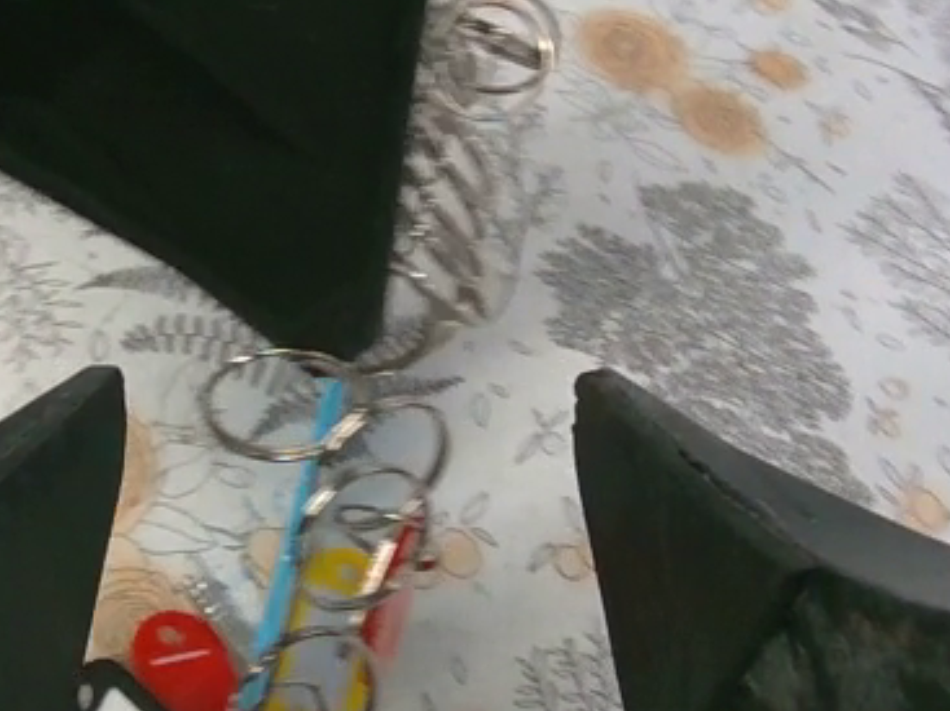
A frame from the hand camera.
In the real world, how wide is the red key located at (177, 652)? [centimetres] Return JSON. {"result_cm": 1.8}
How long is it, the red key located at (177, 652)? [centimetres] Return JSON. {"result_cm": 2.8}
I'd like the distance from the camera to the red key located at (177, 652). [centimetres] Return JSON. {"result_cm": 23.3}
